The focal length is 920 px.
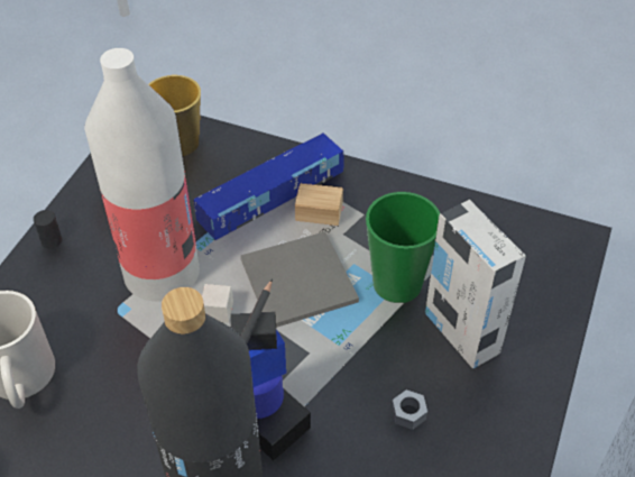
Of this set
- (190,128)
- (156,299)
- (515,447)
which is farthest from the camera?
(190,128)

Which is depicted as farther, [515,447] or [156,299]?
[156,299]

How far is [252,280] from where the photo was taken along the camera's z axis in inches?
41.57

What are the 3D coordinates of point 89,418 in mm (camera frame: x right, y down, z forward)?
(-235, 185, 950)

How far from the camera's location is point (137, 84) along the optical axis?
857mm

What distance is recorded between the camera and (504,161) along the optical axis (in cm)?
209.1

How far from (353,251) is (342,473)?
0.285m

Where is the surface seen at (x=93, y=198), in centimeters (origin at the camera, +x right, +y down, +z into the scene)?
(-28.1, -5.1, 115.4)

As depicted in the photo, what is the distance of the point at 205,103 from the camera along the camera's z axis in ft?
7.291

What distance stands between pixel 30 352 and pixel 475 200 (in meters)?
0.559

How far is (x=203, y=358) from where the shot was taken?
676 mm

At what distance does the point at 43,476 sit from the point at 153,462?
0.352ft

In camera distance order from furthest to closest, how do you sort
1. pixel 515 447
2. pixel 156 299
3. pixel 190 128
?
1. pixel 190 128
2. pixel 156 299
3. pixel 515 447

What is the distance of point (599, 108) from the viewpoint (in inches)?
86.93

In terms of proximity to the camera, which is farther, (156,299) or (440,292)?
(156,299)

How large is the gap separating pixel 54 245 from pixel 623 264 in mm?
1236

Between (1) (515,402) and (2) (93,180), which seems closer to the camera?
(1) (515,402)

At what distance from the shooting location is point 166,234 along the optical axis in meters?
0.969

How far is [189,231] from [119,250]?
78 millimetres

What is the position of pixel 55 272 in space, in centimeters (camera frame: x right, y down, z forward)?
(-30.6, 3.9, 107.6)

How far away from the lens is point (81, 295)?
1053mm

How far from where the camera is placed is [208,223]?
43.21 inches

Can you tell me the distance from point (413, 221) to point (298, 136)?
3.779 ft
